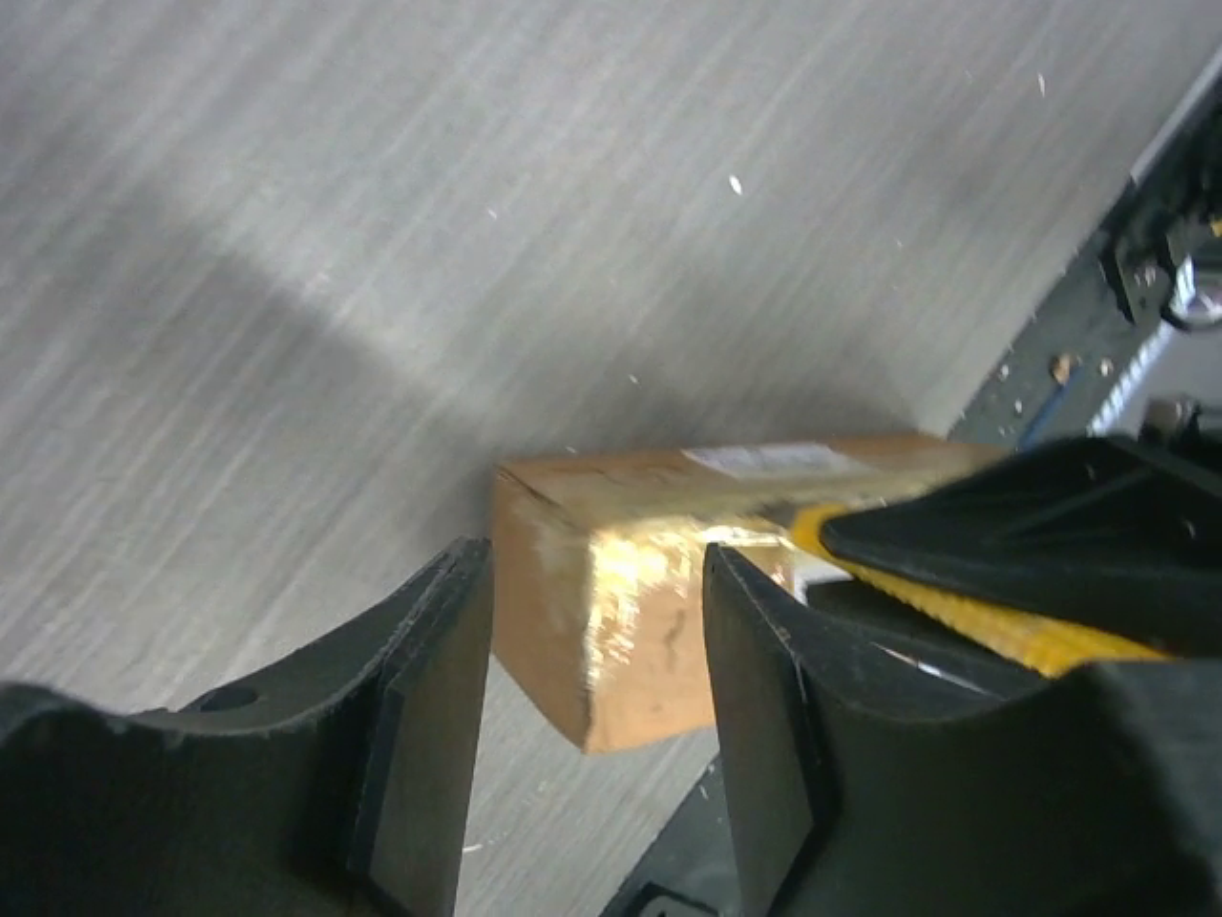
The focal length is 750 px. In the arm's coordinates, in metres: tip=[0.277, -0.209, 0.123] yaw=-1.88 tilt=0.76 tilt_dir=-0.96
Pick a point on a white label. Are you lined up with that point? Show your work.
White label: at (795, 459)
Where the gripper would land if lowered straight down: (427, 431)
Offset right in the image ≈ 0.134 m
Offset up in the image ≈ -0.021 m
Image right, in the arm's axes = (cos(yaw), sin(yaw)) = (cos(-1.88), sin(-1.88)) = (-0.304, -0.953)
Image up, in the arm's axes = (-sin(yaw), cos(yaw)) = (0.953, -0.304)
Move = offset right × image right + offset up × image up = 0.134 × (-0.304, -0.953) + (-0.021) × (0.953, -0.304) = (-0.061, -0.121) m
Target = tip + move = (0.277, -0.209) + (-0.061, -0.121) = (0.216, -0.330) m
Distance to move = √((-0.061)² + (-0.121)²) = 0.136 m
Lined up (within 0.02 m)? 0.136 ≥ 0.02, so no
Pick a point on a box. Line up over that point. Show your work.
Box: at (600, 535)
Where the gripper would land if lowered straight down: (427, 431)
Offset right in the image ≈ 0.023 m
Offset up in the image ≈ -0.015 m
Image right, in the arm's axes = (cos(yaw), sin(yaw)) = (cos(-1.88), sin(-1.88)) = (-0.304, -0.953)
Image up, in the arm's axes = (-sin(yaw), cos(yaw)) = (0.953, -0.304)
Move = offset right × image right + offset up × image up = 0.023 × (-0.304, -0.953) + (-0.015) × (0.953, -0.304) = (-0.021, -0.017) m
Target = tip + move = (0.277, -0.209) + (-0.021, -0.017) = (0.256, -0.226) m
Distance to move = √((-0.021)² + (-0.017)²) = 0.027 m
Already lined up (within 0.02 m)? 0.027 ≥ 0.02, so no
